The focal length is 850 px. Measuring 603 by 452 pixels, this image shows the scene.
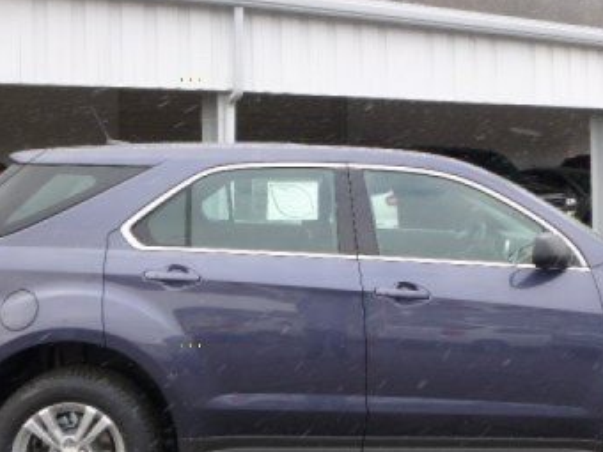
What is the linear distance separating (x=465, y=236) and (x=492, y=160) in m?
13.1

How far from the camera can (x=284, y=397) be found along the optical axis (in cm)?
365

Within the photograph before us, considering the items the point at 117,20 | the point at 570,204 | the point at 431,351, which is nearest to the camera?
the point at 431,351

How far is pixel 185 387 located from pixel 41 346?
627 mm

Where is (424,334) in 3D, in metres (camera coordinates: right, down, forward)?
(0.52, 0.46, 3.63)

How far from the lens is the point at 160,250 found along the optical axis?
3752 millimetres

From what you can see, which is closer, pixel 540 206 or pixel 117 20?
pixel 540 206

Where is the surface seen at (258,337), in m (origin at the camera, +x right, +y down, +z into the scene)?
(-0.18, 0.46, 3.64)

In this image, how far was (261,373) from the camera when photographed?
3.65 m

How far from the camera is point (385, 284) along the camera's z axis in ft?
12.0

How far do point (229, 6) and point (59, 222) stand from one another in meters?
5.84

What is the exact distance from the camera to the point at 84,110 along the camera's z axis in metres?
15.6

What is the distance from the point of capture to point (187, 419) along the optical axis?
12.1ft

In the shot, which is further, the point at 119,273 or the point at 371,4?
the point at 371,4

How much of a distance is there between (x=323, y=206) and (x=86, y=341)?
1135mm

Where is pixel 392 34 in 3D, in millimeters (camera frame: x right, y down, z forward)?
(1126, -2376, 10361)

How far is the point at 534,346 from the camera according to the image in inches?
143

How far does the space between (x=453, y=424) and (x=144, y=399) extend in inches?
51.6

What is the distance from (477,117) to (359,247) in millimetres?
17182

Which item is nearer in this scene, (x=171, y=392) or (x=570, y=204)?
(x=171, y=392)

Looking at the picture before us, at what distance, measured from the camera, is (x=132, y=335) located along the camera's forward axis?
3.64 metres

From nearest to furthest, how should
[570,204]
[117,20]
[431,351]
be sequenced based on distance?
[431,351], [117,20], [570,204]

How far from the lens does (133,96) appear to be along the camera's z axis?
52.0 feet
